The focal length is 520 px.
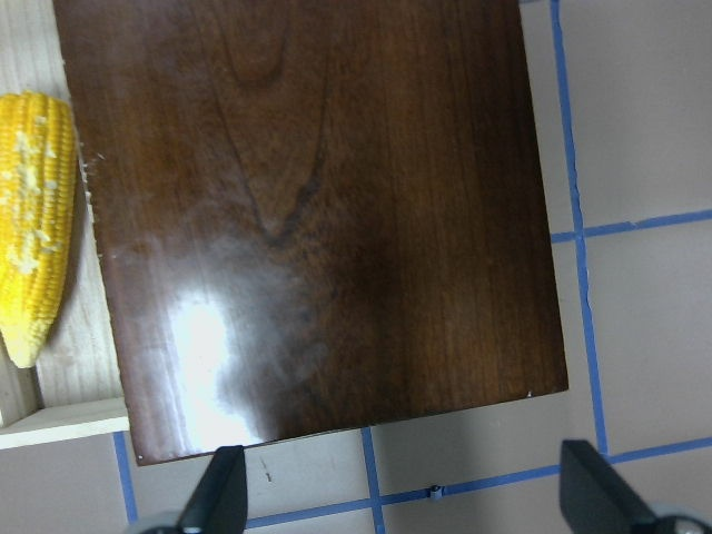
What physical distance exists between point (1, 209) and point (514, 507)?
0.529 m

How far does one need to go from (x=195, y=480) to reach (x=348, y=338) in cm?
31.3

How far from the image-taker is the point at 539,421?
1.765ft

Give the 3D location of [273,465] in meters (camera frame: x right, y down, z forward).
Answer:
(-0.087, 0.198, 0.520)

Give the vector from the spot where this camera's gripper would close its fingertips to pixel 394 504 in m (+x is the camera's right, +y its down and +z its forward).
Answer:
(0.024, 0.185, 0.370)

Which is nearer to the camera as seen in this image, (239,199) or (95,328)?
(239,199)

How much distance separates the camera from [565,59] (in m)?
0.518

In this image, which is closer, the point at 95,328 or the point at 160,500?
the point at 95,328

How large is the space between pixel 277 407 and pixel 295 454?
9.57 inches

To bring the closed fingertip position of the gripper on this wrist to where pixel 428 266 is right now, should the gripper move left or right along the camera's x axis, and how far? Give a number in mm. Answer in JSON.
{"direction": "right", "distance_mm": 29}

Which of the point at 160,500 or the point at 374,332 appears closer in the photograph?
the point at 374,332

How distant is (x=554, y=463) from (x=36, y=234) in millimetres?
516

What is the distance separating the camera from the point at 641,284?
0.537m

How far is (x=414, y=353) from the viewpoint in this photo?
1.001 feet

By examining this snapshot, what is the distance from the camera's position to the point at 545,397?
21.13 inches

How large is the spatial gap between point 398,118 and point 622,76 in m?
0.351

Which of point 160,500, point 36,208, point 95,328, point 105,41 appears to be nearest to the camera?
point 105,41

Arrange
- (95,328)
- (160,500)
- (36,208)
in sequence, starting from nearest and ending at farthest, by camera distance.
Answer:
(36,208) → (95,328) → (160,500)

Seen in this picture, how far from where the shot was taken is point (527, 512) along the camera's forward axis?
541 millimetres

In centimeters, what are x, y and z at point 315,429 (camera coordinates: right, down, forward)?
(-2.6, 9.5, 30.5)

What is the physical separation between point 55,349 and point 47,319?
0.039m

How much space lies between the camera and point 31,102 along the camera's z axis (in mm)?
330

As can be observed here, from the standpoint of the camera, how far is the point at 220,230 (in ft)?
0.966

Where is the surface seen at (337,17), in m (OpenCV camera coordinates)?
(-0.012, -0.142, 0.291)

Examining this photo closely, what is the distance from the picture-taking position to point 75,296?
1.236 feet

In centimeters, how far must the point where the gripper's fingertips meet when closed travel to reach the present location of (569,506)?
5.0

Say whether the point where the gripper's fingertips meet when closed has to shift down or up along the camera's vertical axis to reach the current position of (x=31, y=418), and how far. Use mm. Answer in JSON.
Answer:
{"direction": "down", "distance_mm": 47}
